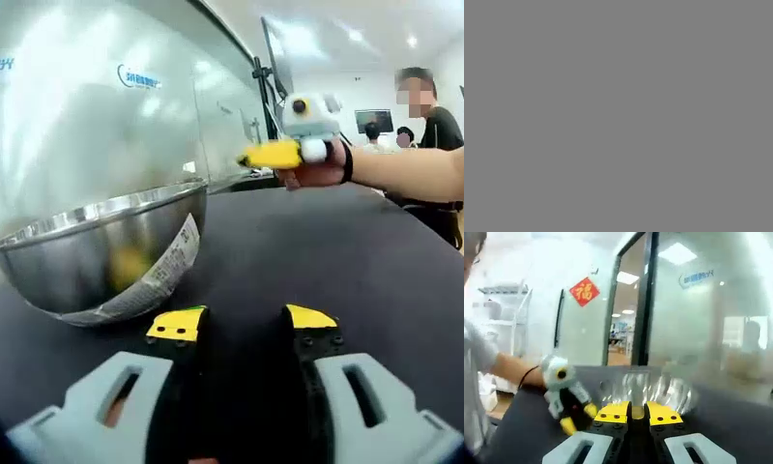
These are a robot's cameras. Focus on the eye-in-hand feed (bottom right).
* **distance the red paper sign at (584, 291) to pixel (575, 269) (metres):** 0.40
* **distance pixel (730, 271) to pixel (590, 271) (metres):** 1.83
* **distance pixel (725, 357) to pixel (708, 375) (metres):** 0.12
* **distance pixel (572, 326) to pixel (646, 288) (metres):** 1.22
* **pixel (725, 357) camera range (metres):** 0.41
